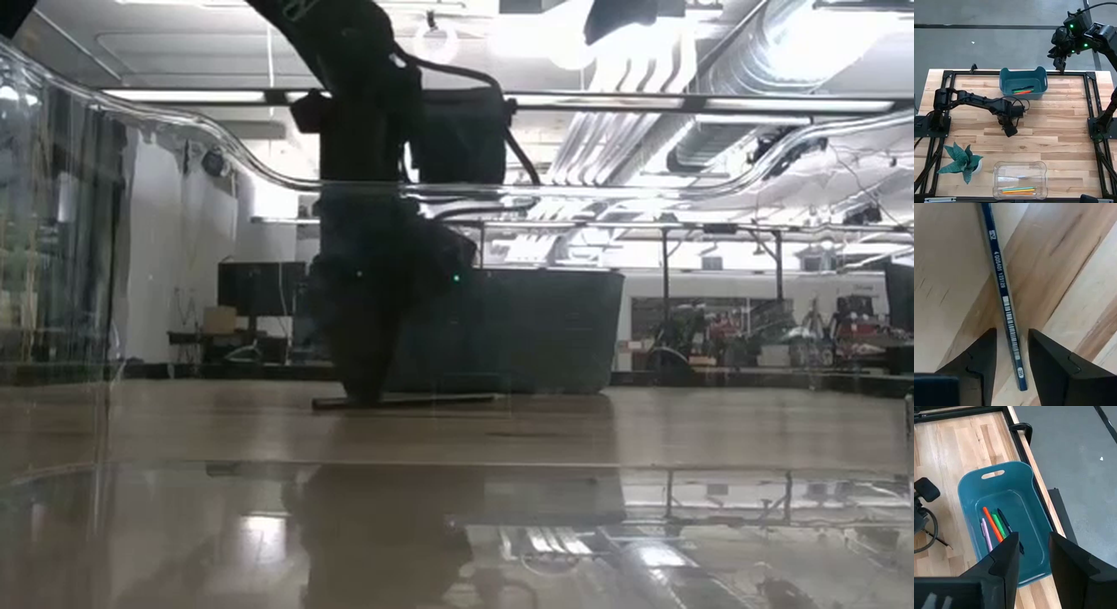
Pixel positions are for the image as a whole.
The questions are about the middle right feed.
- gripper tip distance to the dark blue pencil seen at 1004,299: 2.6 cm.
